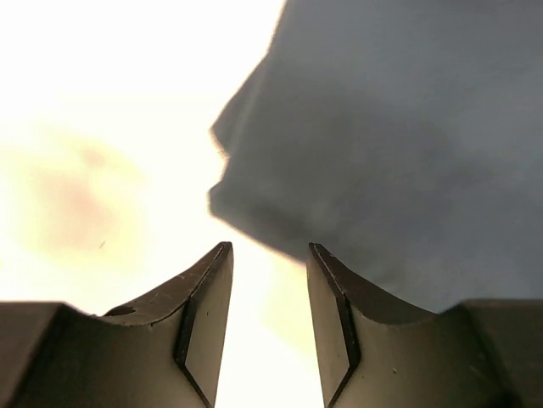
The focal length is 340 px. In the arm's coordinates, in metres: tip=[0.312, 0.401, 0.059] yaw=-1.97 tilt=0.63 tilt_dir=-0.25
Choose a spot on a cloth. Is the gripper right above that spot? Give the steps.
Cloth: pixel (407, 144)
Going straight down, the gripper lands at: (273, 233)
Gap right in the image ≈ 0.062 m
Gap up in the image ≈ 0.044 m
Image right, in the arm's axes = (cos(yaw), sin(yaw)) = (cos(-1.97), sin(-1.97)) = (-0.389, -0.921)
Image up, in the arm's axes = (-sin(yaw), cos(yaw)) = (0.921, -0.389)
Move = gap right · image right + gap up · image up = 0.062 · (-0.389, -0.921) + 0.044 · (0.921, -0.389) = (0.016, -0.074) m
Goal = tip + move = (0.312, 0.401) + (0.016, -0.074) = (0.328, 0.327) m
Length of the move = √(0.016² + (-0.074)²) = 0.076 m
Lined up (within 0.02 m)? 0.076 ≥ 0.02, so no
